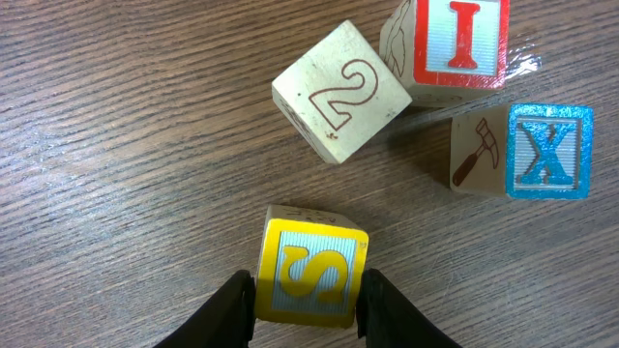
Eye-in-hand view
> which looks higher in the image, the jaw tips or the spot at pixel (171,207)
The spot at pixel (171,207) is higher in the image.
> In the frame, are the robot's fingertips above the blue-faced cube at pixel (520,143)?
No.
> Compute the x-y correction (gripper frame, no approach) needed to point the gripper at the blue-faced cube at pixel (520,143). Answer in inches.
It's 2.6 in to the right and 1.5 in up in the gripper's frame.
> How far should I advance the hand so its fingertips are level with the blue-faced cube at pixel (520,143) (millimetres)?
19 mm along the approach axis.
